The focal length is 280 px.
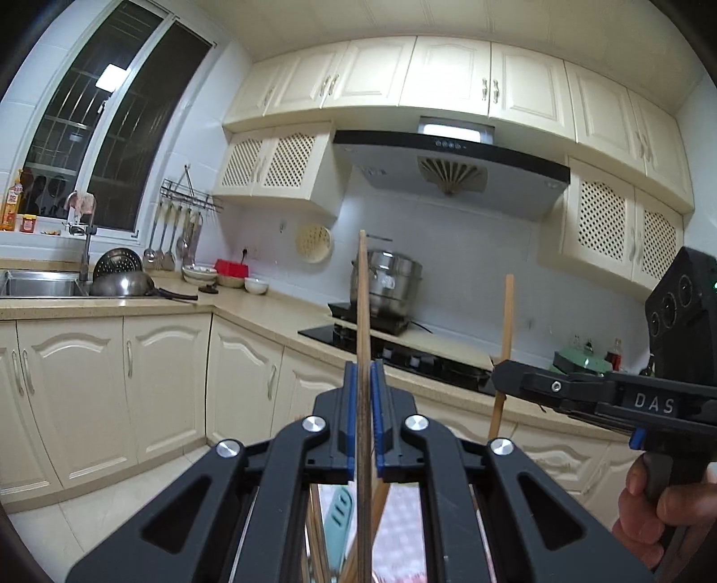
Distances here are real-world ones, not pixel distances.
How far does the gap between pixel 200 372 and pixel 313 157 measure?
112.4 cm

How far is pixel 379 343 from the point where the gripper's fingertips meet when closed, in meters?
0.835

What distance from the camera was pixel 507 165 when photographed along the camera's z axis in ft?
2.412

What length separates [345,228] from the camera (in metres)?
1.470

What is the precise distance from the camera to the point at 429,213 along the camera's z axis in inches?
51.80

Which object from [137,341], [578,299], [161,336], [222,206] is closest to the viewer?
[137,341]

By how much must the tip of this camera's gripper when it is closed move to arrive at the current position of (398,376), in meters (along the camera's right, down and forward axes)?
(0.109, 0.191, 0.659)

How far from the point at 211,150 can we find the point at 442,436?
1.819m

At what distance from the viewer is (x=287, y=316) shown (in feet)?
3.930

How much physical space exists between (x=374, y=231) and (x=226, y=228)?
3.269 feet

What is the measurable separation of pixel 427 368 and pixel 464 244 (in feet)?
2.217

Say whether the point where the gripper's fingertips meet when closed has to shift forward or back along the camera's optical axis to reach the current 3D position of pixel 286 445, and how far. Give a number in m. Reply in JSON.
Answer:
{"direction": "back", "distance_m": 0.060}

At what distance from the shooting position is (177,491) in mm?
46

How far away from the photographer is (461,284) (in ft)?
4.162

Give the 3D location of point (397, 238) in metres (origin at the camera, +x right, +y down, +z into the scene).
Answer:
(0.185, -0.313, 1.375)

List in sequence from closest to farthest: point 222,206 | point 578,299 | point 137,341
point 137,341
point 578,299
point 222,206

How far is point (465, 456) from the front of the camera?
0.067 meters

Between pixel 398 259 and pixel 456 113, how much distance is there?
650 millimetres

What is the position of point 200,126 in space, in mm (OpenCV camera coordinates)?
(-938, -1012, 1169)

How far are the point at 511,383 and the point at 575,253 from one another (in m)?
1.013

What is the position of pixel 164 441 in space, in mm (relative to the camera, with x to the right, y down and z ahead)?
(-875, 626, 875)

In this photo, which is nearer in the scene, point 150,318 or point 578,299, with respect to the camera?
point 150,318

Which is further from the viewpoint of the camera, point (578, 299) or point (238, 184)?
point (238, 184)

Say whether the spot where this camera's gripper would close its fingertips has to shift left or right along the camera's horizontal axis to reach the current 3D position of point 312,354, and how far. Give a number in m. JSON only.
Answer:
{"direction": "left", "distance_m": 0.160}

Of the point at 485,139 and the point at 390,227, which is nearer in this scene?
the point at 485,139

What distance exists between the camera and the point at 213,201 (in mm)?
1468

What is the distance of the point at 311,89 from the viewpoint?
1.063 metres
